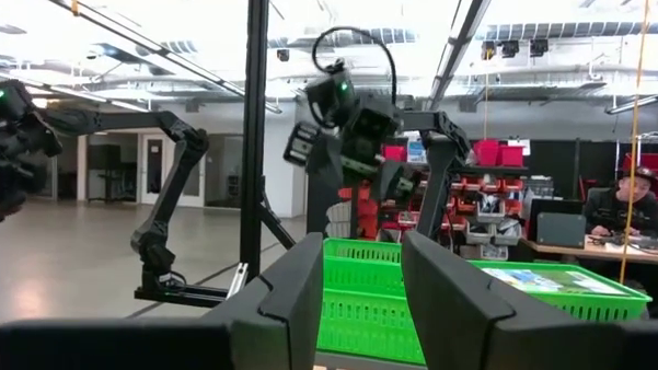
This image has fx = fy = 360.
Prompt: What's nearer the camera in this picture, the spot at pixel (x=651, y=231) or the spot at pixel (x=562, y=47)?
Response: the spot at pixel (x=651, y=231)

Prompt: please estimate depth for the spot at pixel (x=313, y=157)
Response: 1.5 ft

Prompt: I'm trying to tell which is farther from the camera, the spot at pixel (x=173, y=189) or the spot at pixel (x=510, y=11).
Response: the spot at pixel (x=510, y=11)

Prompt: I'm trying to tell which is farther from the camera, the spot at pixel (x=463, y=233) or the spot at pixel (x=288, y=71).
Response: the spot at pixel (x=288, y=71)

